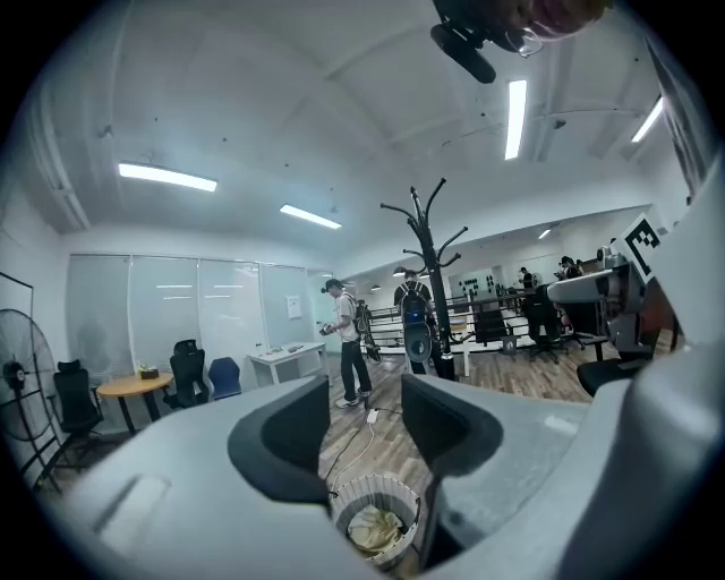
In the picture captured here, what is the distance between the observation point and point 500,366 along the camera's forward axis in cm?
200.8

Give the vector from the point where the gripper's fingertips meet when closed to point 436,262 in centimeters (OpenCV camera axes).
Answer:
(27.5, -17.9, 54.7)

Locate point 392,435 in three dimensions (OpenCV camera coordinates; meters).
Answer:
(0.234, 1.313, 1.287)

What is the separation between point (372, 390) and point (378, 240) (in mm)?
3143

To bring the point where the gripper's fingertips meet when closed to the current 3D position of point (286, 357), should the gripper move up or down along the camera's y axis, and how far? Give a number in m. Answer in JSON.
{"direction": "down", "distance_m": 0.813}

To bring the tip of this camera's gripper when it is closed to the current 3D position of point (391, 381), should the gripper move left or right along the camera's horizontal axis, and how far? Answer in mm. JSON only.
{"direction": "right", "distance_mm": 371}

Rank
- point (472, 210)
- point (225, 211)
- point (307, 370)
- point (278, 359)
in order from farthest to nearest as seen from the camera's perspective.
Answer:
point (307, 370), point (472, 210), point (225, 211), point (278, 359)

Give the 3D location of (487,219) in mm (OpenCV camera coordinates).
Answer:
(2275, -1398, 2670)

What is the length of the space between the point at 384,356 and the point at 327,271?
257.3 centimetres

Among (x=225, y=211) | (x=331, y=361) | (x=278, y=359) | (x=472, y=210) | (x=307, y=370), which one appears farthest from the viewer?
(x=331, y=361)

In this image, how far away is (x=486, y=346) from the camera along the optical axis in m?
2.748

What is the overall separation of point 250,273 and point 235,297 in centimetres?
52.8

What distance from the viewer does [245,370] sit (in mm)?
2314

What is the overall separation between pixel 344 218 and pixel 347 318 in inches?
117.53

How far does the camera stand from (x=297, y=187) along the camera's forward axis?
282.3cm

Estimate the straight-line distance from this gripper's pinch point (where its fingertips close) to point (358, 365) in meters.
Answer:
2.195

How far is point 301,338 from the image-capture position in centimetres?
340.2

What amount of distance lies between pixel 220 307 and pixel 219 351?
69.2 centimetres

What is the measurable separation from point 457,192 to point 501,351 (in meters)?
3.175

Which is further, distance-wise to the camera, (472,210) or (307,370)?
(307,370)

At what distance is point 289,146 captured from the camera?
6.471 ft

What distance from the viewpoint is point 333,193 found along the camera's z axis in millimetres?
3230

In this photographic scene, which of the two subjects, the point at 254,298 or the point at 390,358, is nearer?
the point at 254,298

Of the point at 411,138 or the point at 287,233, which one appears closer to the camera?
the point at 411,138

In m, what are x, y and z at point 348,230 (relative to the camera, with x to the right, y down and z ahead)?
(-0.494, -1.664, 4.342)

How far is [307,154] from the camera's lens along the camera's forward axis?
86.93 inches

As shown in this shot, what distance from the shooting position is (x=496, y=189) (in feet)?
8.239
